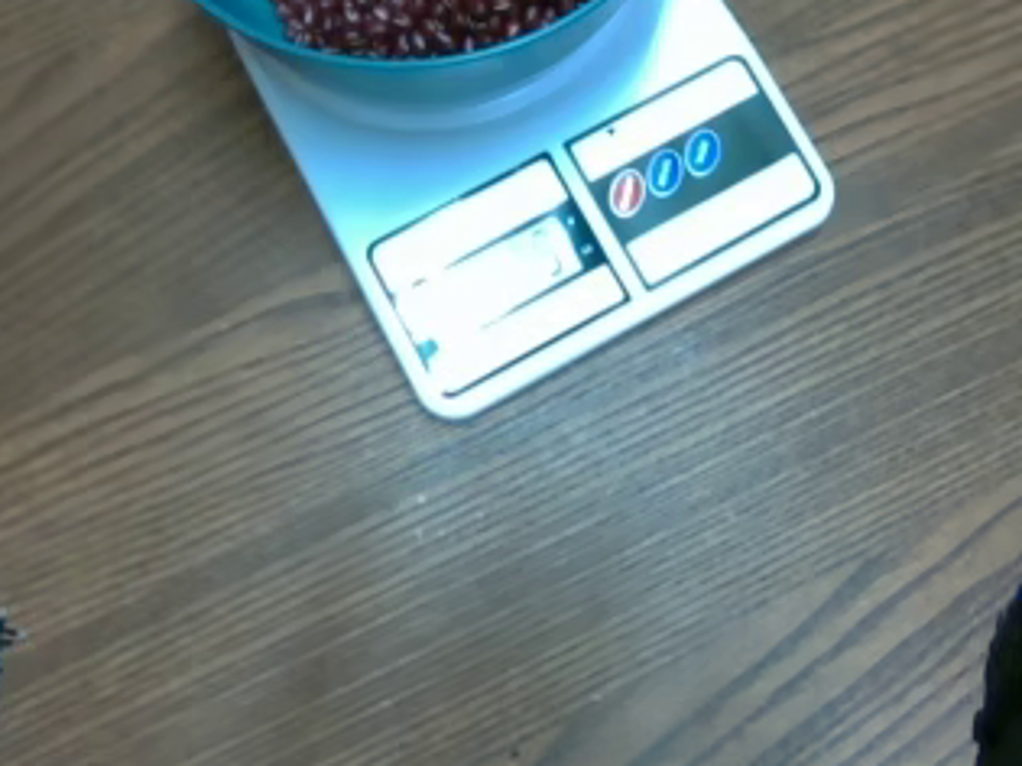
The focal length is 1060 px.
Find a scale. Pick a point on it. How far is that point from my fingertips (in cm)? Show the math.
Where the fingertips would meet: pixel (497, 625), depth ≈ 9.5 cm
Scale: pixel (543, 206), depth ≈ 34.4 cm
Ahead = object depth − fingertip depth = 34.4 − 9.5 = 24.9 cm
Right of the fingertips ≈ 1.2 cm
Down from the fingertips ≈ -4.9 cm
Total distance = √(ahead² + right² + down²) = √(24.9² + 1.2² + (-4.9)²) = 25.4 cm
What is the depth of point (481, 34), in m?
0.33
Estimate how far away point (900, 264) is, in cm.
35.5
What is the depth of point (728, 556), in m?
0.33
